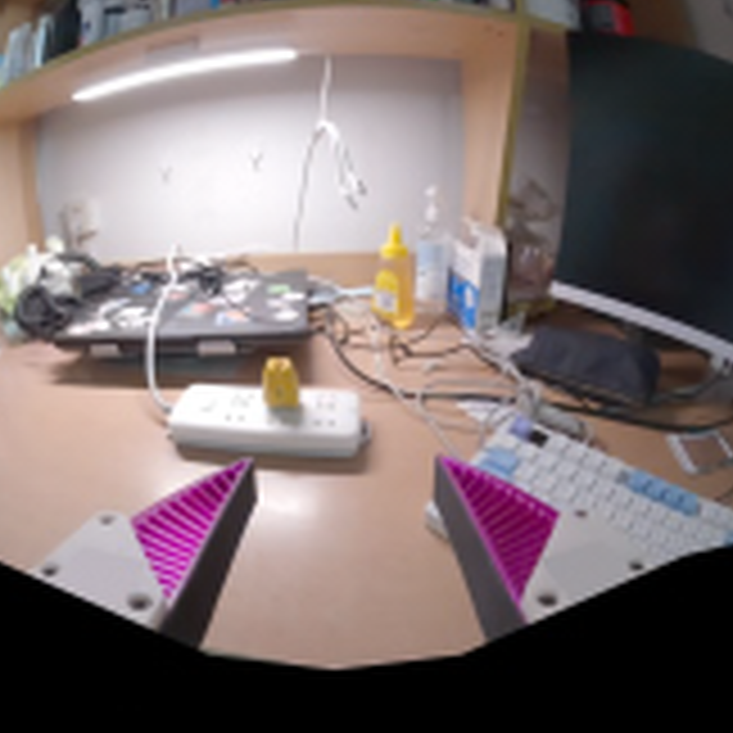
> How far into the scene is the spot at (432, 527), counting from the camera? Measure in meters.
Depth: 0.278 m.
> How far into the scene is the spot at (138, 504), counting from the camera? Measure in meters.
Roughly 0.279 m from the viewpoint.
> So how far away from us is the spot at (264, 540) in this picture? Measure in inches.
The depth is 10.6 in.
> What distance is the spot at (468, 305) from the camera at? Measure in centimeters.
Somewhere near 58.0 cm.
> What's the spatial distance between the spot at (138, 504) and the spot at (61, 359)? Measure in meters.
Roughly 0.350 m in a straight line.
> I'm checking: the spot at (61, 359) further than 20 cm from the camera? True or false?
True
